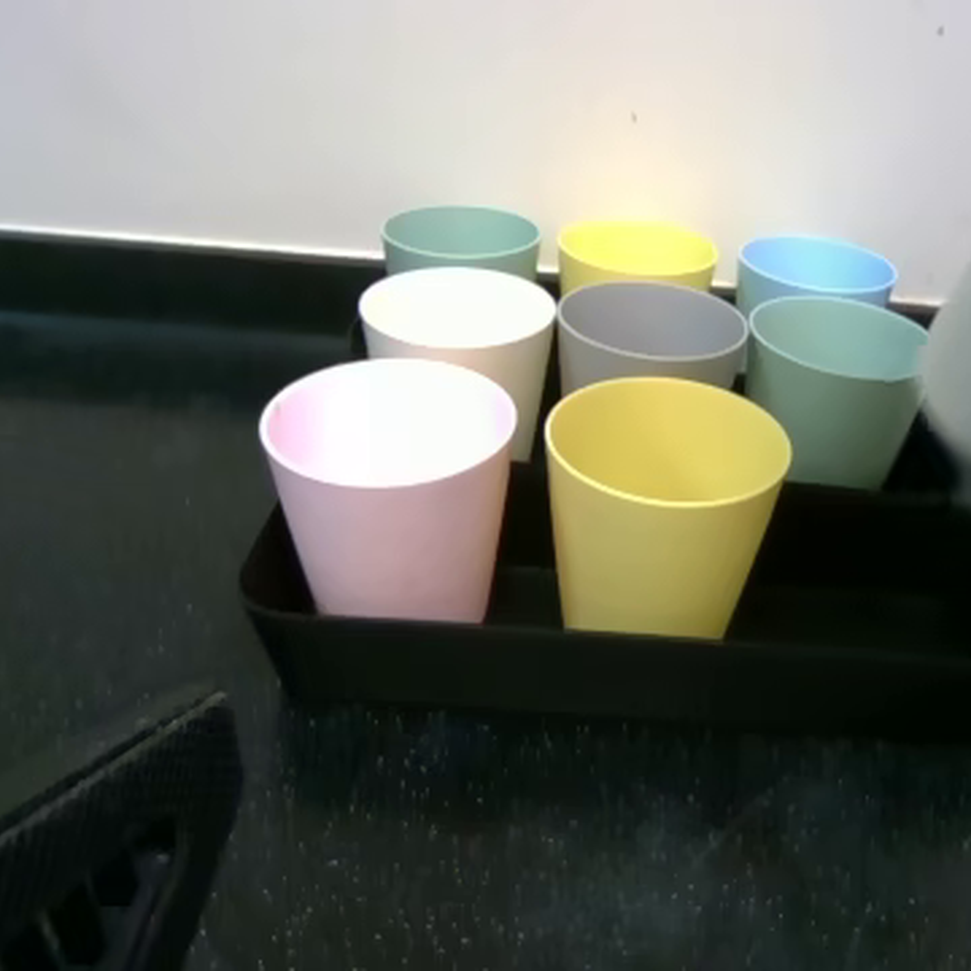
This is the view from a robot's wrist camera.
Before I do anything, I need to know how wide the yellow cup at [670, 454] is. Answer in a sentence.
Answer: To fit around the yellow cup at [670, 454], the fingers should spread 6.1 cm.
